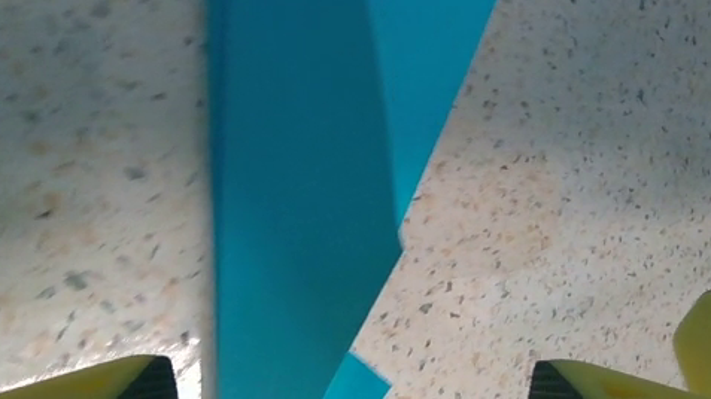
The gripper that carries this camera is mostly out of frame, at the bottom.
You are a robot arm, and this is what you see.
Query: In the wrist cam, what up/down offset separates the end effector's pointing axis from the paper plane at pixel (x=298, y=115), in mm? Roughly is fine. Spell it out.
Result: up twenty-two millimetres
Query: Distance from the jaw tips to the paper plane at pixel (x=298, y=115) along the approach axis, in mm? Roughly is fine. Spell it out.
Result: sixty-two millimetres
Query: teleop check: sideways distance from claw to the paper plane at pixel (x=298, y=115), in mm? Roughly is fine. Spell it out.
Result: left thirteen millimetres
